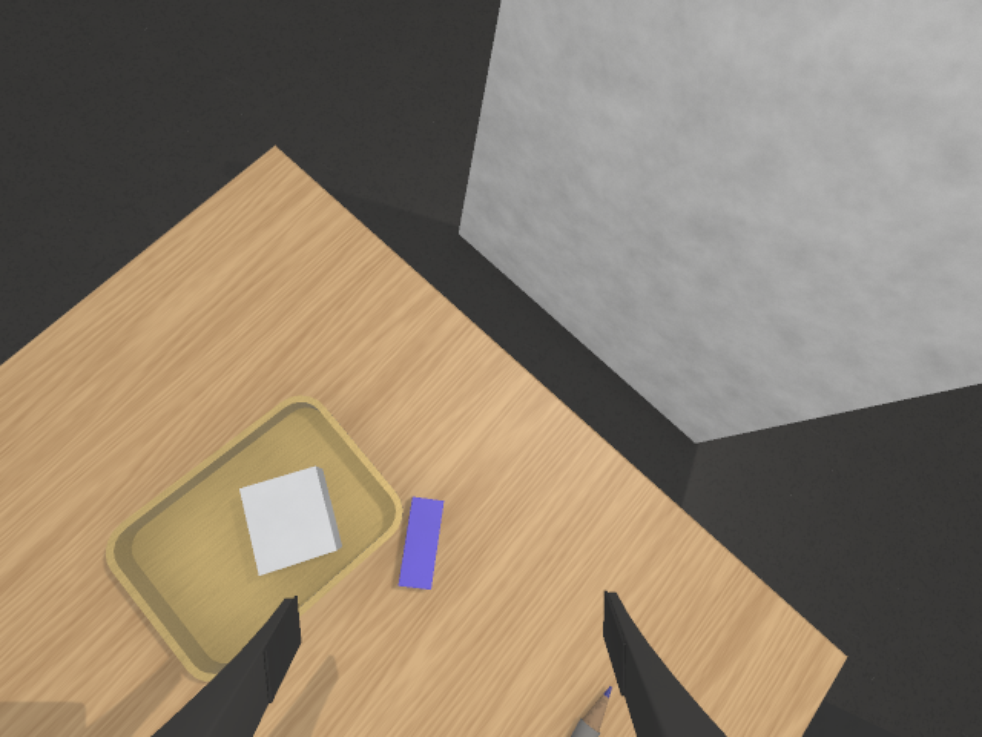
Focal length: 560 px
how far do I still have to push forward to be even with the block located at (290, 519)
21.2cm

How far must I push the gripper forward so the fingertips line up with the block located at (421, 544)?
23.7cm

how to center the jaws on pixel (247, 252)? left or right, up or down, how much
19.4cm to the left; 11.9cm up

what depth is the tray located at (209, 542) at
42.5cm

Given the gripper's current pointing direction, how far ahead of the fingertips is pixel (436, 407)?
29.6cm

How far does the hand have to reach forward to get level with pixel (290, 452)?
26.4cm

